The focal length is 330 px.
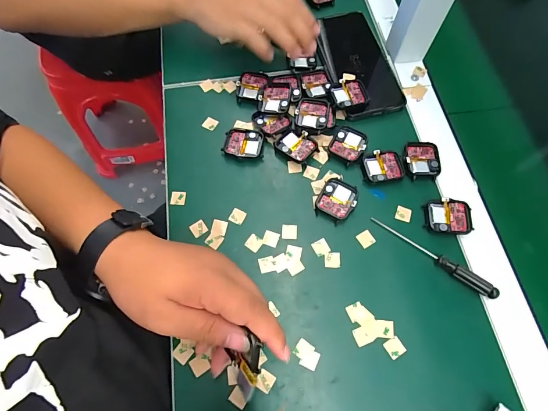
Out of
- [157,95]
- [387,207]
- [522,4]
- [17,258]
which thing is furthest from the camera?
[522,4]

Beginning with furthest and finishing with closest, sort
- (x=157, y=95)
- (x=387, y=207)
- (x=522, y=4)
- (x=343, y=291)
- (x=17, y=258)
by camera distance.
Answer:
(x=522, y=4)
(x=157, y=95)
(x=387, y=207)
(x=343, y=291)
(x=17, y=258)

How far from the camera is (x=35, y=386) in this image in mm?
210

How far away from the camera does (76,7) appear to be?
405 mm

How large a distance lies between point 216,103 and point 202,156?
0.078 meters

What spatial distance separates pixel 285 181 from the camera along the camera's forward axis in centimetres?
37.3

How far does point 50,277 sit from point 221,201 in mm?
173

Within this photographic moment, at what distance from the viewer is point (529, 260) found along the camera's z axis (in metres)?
0.907

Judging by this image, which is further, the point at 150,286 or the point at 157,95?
the point at 157,95

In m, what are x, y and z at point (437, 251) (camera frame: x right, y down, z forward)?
(0.165, 0.046, 0.335)

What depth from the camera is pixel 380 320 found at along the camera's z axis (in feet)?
1.028

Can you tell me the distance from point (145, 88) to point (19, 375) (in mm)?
860

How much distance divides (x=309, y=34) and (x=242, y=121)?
12.6 cm

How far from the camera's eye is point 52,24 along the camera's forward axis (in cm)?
42.6

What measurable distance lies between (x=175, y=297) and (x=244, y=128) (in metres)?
0.229

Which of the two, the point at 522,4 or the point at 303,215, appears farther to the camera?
the point at 522,4

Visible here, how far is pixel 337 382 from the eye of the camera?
0.294 m

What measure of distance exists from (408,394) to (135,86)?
921 millimetres

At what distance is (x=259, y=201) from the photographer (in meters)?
0.362

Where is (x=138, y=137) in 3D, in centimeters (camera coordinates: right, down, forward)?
(-52.5, -26.2, 128.2)

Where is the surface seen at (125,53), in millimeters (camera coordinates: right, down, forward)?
(-307, -313, 685)

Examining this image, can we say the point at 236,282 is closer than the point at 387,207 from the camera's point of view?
Yes

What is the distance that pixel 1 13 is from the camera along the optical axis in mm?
425
